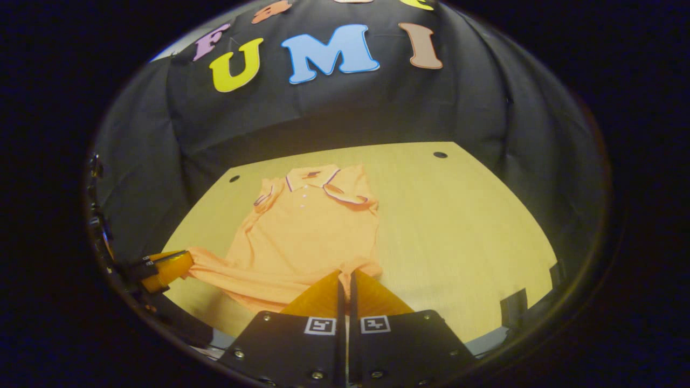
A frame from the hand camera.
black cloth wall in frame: Y
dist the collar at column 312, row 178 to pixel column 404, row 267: 37.1 cm
